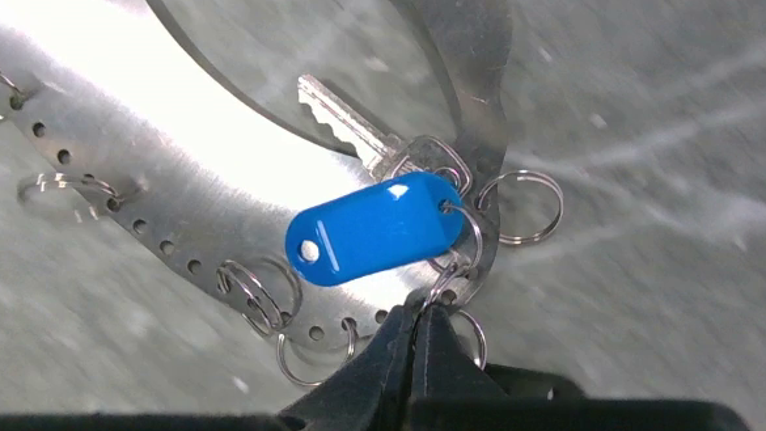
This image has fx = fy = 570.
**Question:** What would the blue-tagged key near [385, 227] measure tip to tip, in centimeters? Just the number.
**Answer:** 4.8

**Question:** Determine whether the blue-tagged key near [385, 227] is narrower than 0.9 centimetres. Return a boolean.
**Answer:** False

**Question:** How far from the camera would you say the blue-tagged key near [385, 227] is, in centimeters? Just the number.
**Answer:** 14.2

